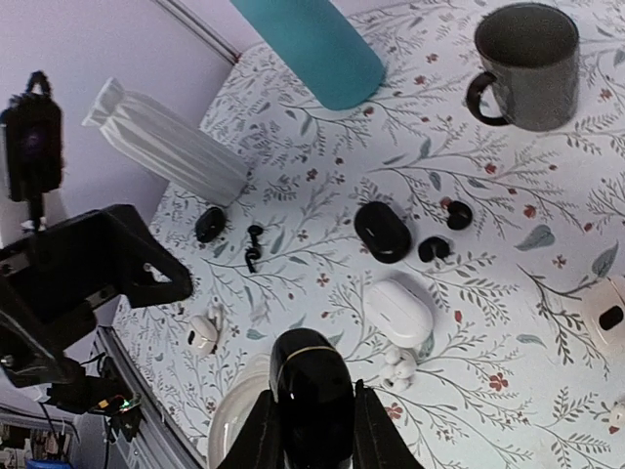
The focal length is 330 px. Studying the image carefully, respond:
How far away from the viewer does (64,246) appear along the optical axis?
154 millimetres

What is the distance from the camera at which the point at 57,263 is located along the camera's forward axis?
15.0 cm

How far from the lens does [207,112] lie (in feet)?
2.23

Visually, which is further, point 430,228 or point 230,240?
point 230,240

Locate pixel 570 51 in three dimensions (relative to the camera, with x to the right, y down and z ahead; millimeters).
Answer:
(187, -131, 167)

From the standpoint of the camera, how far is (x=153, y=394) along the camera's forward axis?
0.43 metres

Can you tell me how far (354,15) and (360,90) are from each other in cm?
23.8

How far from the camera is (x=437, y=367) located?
235 millimetres

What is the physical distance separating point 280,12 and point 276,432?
344mm

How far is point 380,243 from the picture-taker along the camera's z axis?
0.932ft

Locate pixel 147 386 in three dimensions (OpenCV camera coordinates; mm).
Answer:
(-266, 247, 451)

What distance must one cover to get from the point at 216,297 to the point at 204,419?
0.531ft

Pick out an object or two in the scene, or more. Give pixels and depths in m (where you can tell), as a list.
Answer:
- closed white case (400, 311): 0.249 m
- floral table (547, 195): 0.228 m
- dark mug (522, 63)
- glossy black case (311, 371): 0.086 m
- teal cylinder (312, 44): 0.317 m

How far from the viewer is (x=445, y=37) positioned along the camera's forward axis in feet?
1.16

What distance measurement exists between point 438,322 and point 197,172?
341mm

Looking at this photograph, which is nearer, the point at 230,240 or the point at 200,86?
the point at 230,240

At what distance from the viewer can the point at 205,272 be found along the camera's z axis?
18.03 inches

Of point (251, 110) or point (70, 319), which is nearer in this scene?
point (70, 319)
